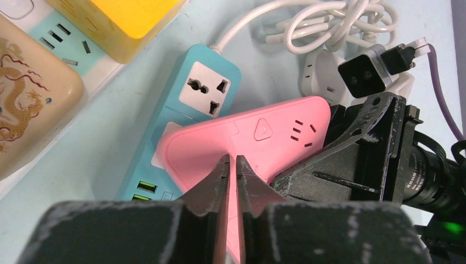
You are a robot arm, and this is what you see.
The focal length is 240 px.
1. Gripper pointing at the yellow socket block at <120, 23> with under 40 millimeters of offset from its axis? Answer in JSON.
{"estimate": false}
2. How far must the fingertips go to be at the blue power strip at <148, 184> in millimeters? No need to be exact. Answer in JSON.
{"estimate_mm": 63}
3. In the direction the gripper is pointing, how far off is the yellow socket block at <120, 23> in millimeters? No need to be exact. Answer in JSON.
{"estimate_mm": 18}
